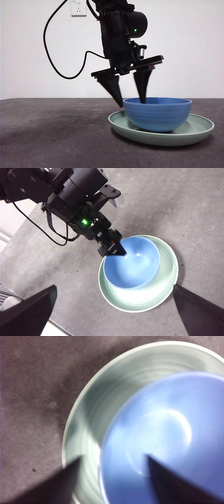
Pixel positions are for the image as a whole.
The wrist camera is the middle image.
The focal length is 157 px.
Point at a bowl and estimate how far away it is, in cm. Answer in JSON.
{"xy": [134, 262], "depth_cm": 41.1}
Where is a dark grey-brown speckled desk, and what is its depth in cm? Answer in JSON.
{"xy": [182, 207], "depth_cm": 44.4}
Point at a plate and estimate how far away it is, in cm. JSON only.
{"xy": [164, 280], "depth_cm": 36.2}
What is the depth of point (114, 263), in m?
0.409
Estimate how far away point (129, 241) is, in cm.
39.7
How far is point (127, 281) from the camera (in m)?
0.384
